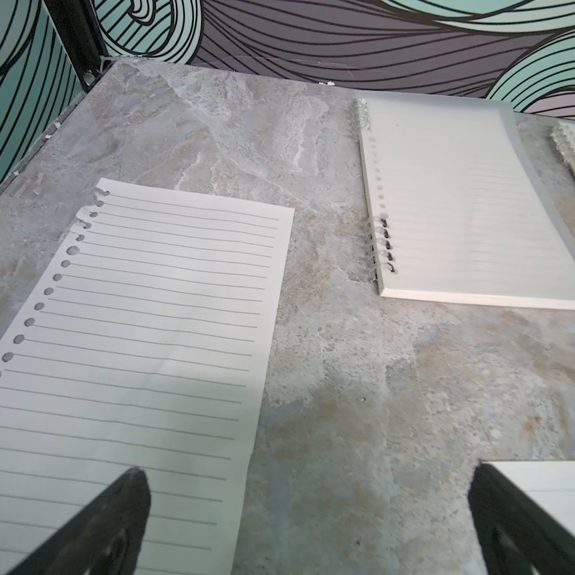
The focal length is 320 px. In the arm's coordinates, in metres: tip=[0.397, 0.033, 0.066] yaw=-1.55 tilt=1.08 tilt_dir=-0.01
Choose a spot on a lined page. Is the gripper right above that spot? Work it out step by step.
Lined page: pixel (118, 380)
Spot straight below the gripper: (301, 495)
Offset right in the picture ≈ -0.097 m
Offset up in the picture ≈ 0.049 m
Picture right, in the arm's axes = (cos(yaw), sin(yaw)) = (cos(-1.55), sin(-1.55)) = (0.021, -1.000)
Picture up, in the arm's axes = (-sin(yaw), cos(yaw)) = (1.000, 0.021)
Move = offset right · picture right + offset up · picture up = -0.097 · (0.021, -1.000) + 0.049 · (1.000, 0.021) = (0.047, 0.098) m
New position = tip + move = (0.397, 0.033) + (0.047, 0.098) = (0.444, 0.131) m
Length of the move = √(0.047² + 0.098²) = 0.109 m
Lined up (within 0.02 m)? 0.109 ≥ 0.02, so no
